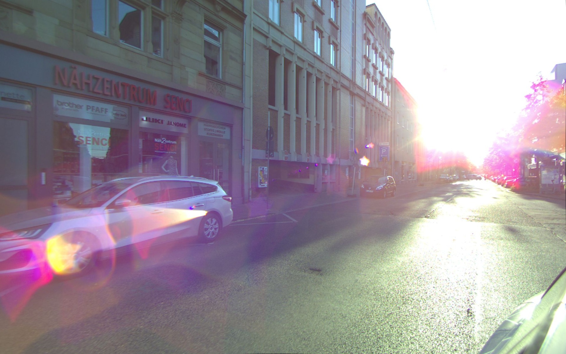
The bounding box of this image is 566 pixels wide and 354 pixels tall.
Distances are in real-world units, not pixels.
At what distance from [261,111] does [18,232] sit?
1216cm

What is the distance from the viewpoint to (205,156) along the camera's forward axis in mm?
15048

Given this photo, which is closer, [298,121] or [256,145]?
[256,145]

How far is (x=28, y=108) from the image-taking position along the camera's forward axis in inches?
293

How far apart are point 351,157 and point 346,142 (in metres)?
1.45

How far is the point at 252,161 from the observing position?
1468 centimetres

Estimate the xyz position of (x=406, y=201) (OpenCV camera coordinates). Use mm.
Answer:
(6943, 1432, 15894)

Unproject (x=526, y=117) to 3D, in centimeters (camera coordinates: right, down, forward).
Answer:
(2436, -530, 2881)

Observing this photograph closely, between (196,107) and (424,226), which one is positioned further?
(196,107)

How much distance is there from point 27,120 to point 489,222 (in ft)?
42.4

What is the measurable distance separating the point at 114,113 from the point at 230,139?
5.06 m

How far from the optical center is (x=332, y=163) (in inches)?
907

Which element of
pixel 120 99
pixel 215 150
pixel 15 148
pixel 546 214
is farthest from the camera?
pixel 215 150

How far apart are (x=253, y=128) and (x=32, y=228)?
1121cm

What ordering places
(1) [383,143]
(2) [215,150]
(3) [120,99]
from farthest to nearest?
(1) [383,143]
(2) [215,150]
(3) [120,99]

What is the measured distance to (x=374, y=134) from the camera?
30786 millimetres

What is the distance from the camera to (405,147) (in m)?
42.7

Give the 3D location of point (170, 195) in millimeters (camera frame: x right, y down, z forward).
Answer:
(-2167, 413, 5821)

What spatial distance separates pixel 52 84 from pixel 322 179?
53.6 feet

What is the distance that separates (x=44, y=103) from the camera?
7.63m

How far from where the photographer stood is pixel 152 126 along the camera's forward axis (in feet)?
33.5

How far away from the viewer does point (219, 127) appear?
13.0 meters

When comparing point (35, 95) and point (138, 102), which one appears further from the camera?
point (138, 102)
